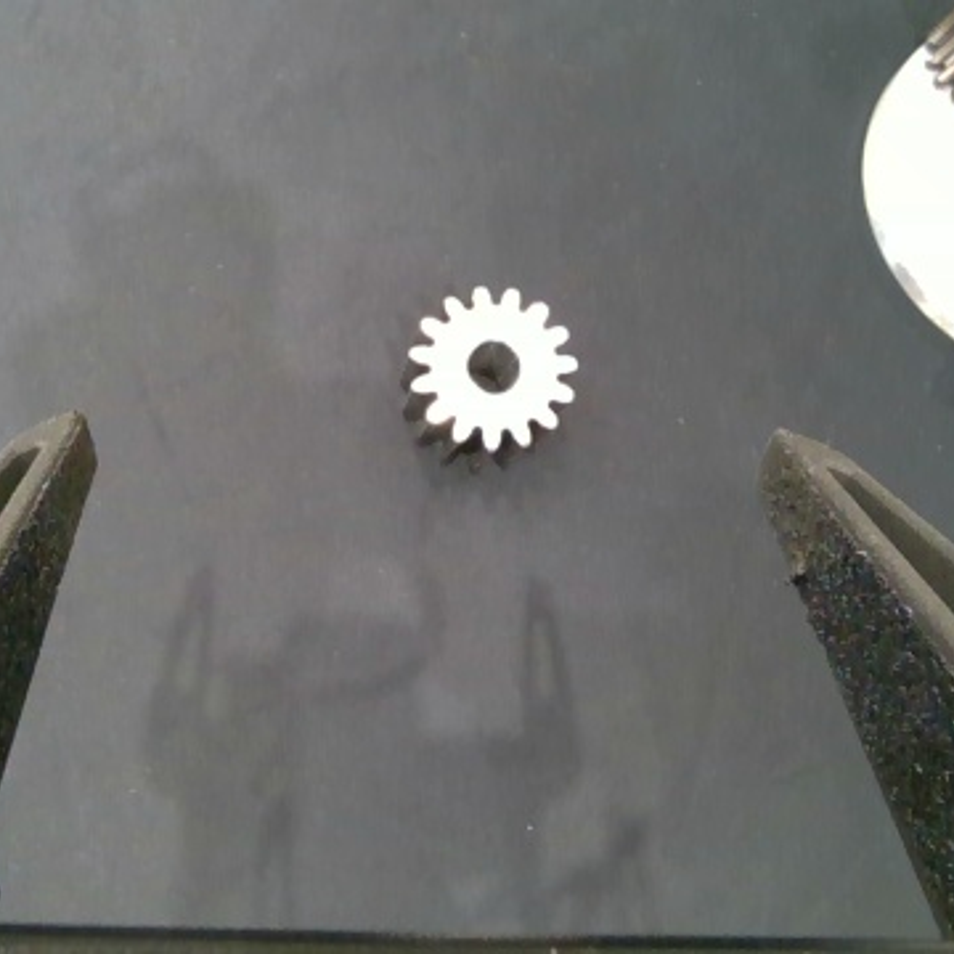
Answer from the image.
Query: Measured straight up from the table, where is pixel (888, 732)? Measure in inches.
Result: 7.0
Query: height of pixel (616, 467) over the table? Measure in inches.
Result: 0.0
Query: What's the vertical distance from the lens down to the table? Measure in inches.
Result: 10.7
